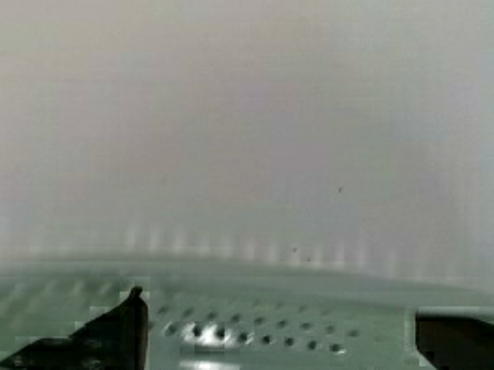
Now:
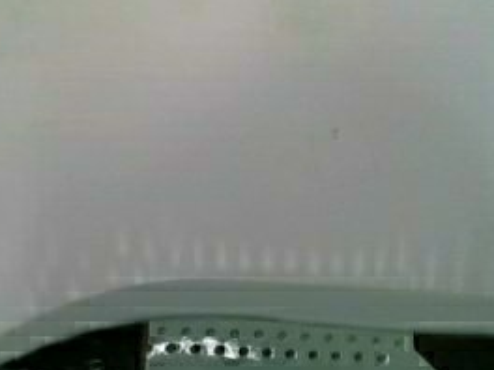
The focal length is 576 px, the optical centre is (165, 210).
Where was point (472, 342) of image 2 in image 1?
on the gripper
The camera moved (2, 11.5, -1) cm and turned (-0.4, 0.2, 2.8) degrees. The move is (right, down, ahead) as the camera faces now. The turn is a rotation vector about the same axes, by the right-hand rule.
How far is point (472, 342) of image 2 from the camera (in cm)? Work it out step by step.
Match in image 1: it moves with the camera, so can't triangulate
Estimated depth: about 14.2 cm
